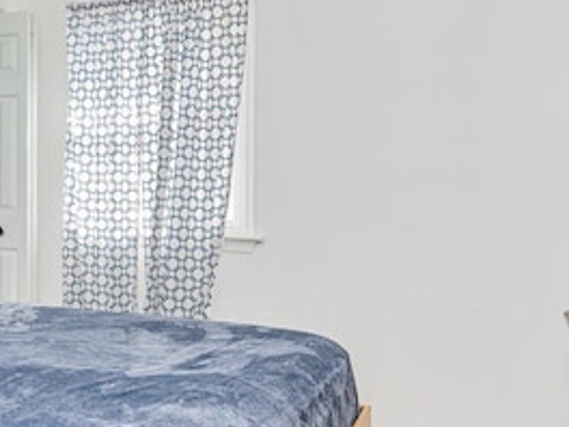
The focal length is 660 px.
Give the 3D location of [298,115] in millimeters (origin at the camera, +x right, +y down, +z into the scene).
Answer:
(50, -476, 3218)

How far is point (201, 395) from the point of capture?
1448mm

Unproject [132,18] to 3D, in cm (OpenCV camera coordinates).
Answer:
(-81, -103, 336)

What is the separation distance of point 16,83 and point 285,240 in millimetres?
1765

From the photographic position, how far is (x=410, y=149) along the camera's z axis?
10.1 ft

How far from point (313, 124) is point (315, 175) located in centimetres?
25

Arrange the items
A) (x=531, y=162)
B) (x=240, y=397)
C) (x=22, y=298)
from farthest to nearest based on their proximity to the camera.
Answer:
(x=22, y=298) > (x=531, y=162) > (x=240, y=397)

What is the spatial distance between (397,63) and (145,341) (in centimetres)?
179

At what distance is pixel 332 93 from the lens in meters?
3.17

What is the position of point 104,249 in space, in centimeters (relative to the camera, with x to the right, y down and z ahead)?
(-97, 19, 343)

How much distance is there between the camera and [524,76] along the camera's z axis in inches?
115

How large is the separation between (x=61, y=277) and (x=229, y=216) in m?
1.07

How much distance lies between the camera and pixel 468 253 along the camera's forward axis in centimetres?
301

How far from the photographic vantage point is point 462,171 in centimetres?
301

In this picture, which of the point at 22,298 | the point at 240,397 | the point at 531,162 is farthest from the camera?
the point at 22,298

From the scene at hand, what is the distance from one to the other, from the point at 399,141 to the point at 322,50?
565mm

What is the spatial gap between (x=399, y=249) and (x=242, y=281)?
779mm

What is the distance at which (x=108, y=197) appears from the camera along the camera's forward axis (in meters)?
3.41

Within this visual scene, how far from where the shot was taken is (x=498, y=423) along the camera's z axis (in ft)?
9.84

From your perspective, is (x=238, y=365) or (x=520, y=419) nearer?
(x=238, y=365)

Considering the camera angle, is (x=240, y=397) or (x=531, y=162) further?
(x=531, y=162)

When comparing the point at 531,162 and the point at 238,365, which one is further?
the point at 531,162

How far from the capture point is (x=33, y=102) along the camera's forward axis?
3.55 metres
